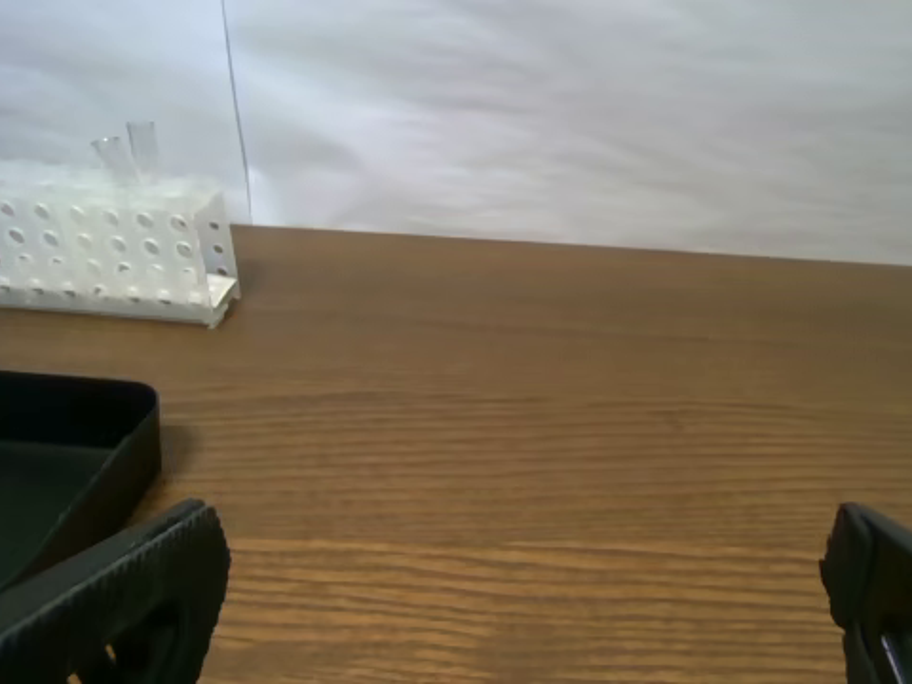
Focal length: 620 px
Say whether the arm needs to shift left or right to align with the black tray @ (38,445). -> Left.
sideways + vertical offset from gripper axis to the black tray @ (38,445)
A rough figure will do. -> Left by 11 inches, down by 5 inches.
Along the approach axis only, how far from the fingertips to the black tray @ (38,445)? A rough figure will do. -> About 8 inches.
